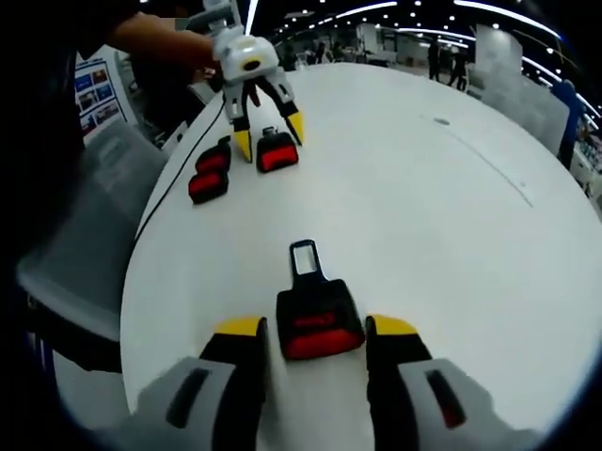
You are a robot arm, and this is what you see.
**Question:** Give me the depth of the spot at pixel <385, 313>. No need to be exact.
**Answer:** 0.13 meters

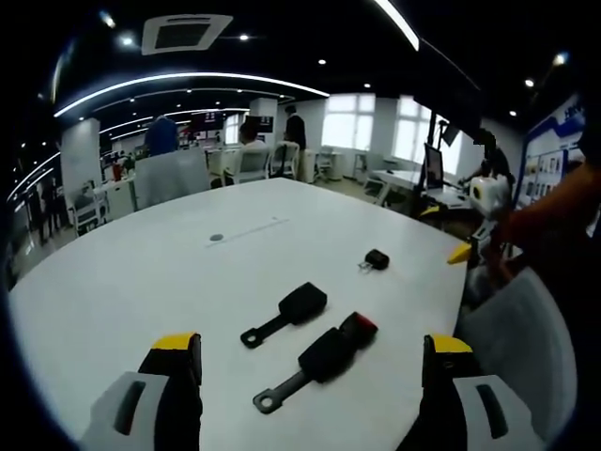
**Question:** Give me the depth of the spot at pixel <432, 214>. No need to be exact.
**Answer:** 0.35 meters

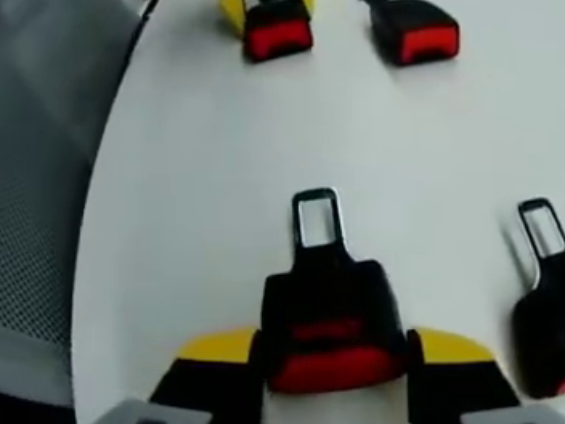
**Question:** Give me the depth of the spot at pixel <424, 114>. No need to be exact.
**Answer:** 0.18 meters

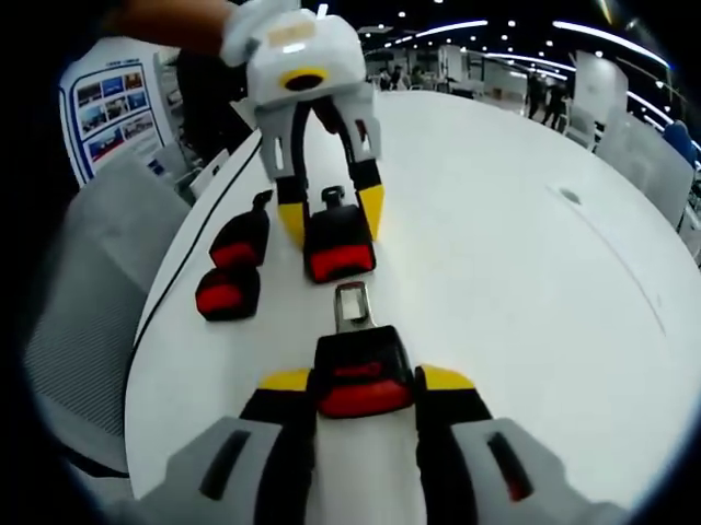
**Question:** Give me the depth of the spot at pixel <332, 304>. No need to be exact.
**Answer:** 0.17 meters

